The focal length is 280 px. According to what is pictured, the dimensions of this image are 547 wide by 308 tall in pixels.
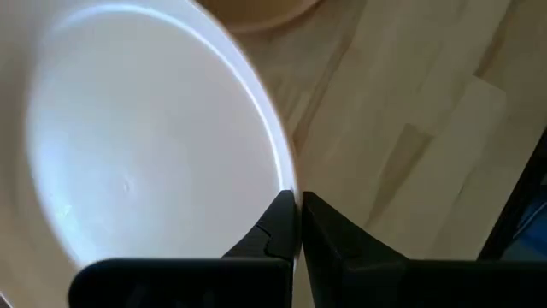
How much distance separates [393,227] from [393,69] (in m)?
0.15

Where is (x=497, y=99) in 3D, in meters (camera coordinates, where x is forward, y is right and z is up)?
(0.270, 0.219, 0.056)

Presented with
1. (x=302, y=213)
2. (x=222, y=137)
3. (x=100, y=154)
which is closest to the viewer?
(x=302, y=213)

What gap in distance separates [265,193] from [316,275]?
0.04 m

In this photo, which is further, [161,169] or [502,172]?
[502,172]

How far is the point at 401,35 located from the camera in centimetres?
25.8

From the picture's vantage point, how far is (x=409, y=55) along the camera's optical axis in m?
0.26

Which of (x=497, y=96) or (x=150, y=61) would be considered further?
(x=497, y=96)

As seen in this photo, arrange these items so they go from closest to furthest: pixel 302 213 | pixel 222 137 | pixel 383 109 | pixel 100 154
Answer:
pixel 302 213 < pixel 222 137 < pixel 100 154 < pixel 383 109

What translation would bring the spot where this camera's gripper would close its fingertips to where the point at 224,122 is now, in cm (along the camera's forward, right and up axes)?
(0.6, -3.1, 3.3)

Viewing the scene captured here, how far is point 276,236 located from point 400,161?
234 millimetres

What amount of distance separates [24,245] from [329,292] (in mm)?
176

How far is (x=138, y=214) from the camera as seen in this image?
13.9cm

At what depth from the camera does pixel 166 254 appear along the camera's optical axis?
0.452 ft

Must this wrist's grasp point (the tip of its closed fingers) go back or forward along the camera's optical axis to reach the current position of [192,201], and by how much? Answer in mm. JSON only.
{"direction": "forward", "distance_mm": 20}

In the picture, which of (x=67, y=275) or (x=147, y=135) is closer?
(x=147, y=135)

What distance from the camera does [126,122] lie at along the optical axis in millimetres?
132

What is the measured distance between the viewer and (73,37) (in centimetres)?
12.8

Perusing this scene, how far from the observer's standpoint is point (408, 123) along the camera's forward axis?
0.27m

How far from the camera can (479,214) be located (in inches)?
10.97

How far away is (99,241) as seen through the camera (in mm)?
149

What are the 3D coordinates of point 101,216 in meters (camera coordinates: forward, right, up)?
(0.146, -0.093, -0.032)

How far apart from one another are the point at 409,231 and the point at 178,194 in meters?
0.24

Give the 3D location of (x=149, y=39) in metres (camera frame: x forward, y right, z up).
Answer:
(0.117, -0.054, 0.050)

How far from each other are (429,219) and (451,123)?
0.319 feet

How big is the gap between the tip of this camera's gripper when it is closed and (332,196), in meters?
0.16

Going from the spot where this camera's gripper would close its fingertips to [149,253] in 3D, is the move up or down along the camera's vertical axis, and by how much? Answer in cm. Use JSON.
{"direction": "down", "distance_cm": 3.1}
